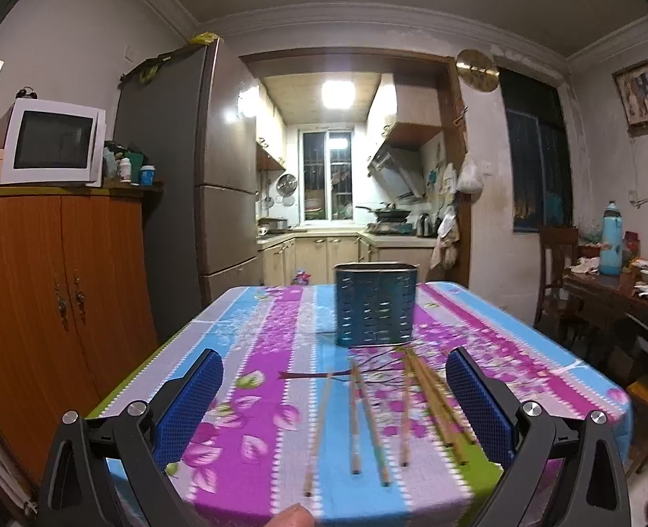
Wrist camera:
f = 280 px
How much distance separates the camera from the holder at (x=375, y=306)?
1) 0.2 m 2) 0.5 m
-> 2
Along the viewing direction, how far away is the chopsticks at (x=373, y=429)?
1) 0.3 m 2) 0.1 m
-> 1
How far apart are the holder at (x=375, y=306) and the chopsticks at (x=373, y=429) in real space, point to point?
1) 0.3 m 2) 0.2 m
-> 2
Tell me the distance between the camera and the point at (x=317, y=30).
1) 1.4 m 2) 7.9 m 3) 4.5 m 4) 2.5 m
-> 1
I need to know which of the point at (x=284, y=113) and the point at (x=237, y=94) is farther from the camera.
1) the point at (x=284, y=113) 2) the point at (x=237, y=94)
-> 1
